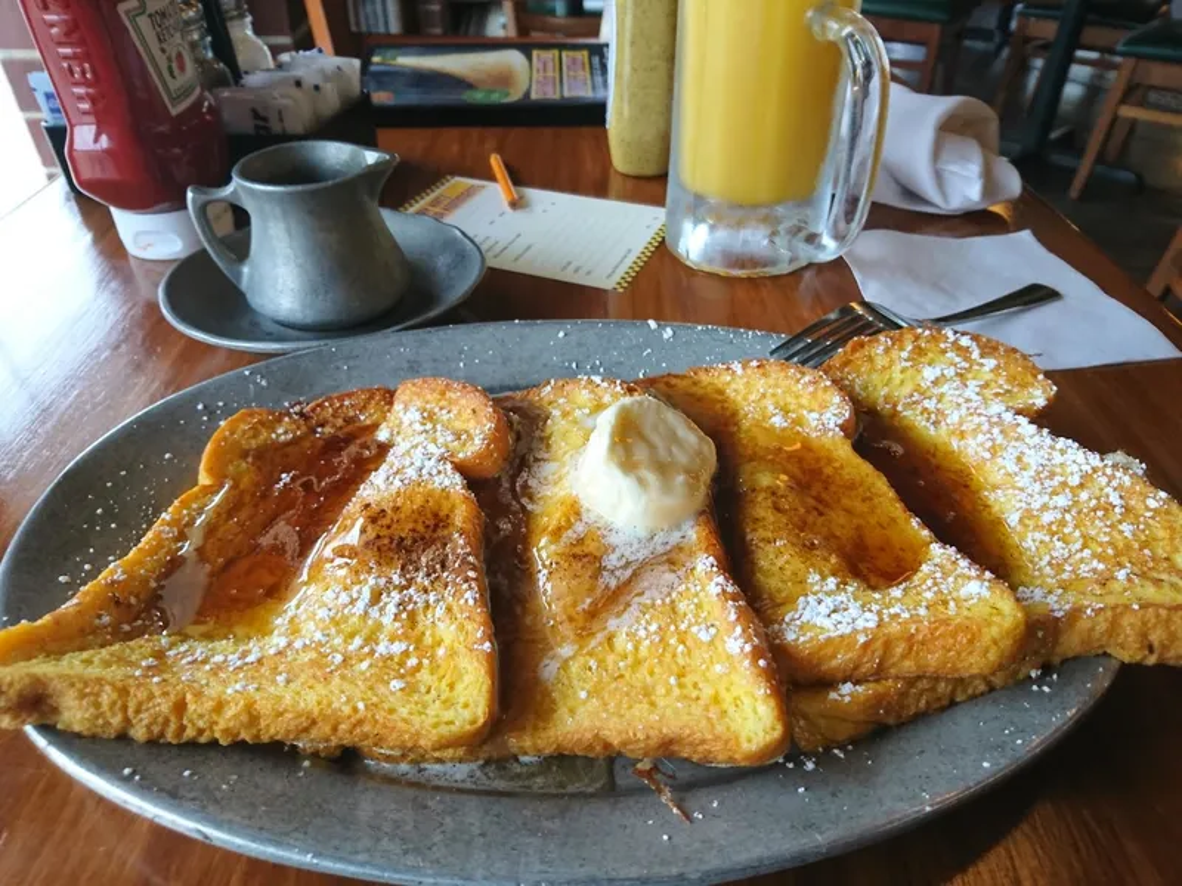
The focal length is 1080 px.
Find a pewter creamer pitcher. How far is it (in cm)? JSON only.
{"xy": [311, 234], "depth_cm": 46.0}
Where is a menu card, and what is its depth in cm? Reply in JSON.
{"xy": [550, 232], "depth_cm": 59.5}
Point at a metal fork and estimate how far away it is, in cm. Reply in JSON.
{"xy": [887, 319], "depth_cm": 49.2}
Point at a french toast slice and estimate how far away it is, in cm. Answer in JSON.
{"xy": [610, 615], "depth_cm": 34.1}
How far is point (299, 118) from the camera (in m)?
0.600
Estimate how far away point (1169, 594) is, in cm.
33.5
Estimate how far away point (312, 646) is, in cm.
32.9
